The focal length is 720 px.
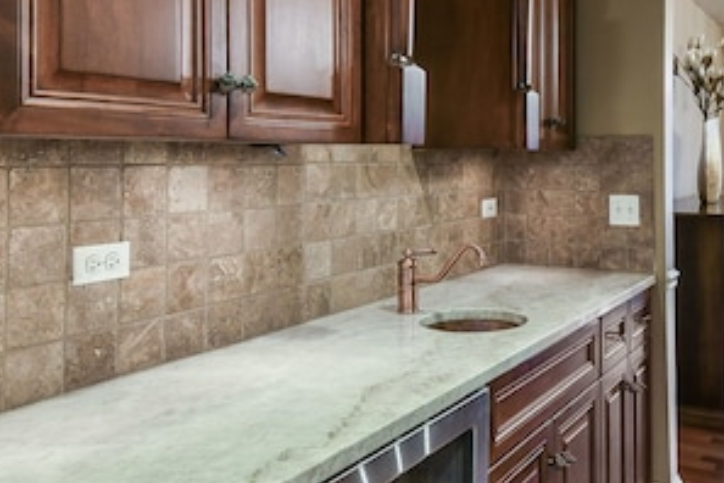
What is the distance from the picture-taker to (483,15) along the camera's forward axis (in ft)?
7.83

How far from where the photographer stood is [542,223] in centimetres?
291

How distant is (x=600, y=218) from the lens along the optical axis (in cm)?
275

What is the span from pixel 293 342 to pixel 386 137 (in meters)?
0.57

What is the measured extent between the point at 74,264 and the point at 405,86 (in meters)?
0.76

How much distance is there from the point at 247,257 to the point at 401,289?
19.1 inches

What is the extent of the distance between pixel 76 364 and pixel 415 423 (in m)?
0.68

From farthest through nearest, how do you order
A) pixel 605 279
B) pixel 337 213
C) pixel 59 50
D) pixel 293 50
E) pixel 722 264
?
pixel 722 264 > pixel 605 279 > pixel 337 213 > pixel 293 50 > pixel 59 50

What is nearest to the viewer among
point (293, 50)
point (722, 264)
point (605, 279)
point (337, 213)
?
point (293, 50)

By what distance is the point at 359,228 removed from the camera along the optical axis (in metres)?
2.26

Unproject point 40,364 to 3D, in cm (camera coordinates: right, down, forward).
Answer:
(-57, 22, 151)

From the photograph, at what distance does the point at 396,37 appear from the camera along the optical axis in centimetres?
164

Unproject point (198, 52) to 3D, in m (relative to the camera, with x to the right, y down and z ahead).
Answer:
(-0.28, -0.34, 1.33)

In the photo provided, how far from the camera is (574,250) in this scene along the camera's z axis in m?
2.83

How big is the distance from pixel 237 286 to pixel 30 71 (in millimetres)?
857

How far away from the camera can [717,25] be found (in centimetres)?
568

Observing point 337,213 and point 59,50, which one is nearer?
point 59,50

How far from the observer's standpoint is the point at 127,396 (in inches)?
59.7

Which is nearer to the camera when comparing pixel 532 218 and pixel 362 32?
pixel 362 32

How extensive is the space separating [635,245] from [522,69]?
84 centimetres

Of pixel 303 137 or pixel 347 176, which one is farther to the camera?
pixel 347 176

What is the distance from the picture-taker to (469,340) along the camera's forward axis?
1793 millimetres

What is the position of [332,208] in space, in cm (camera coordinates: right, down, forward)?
(-7, -10, 215)
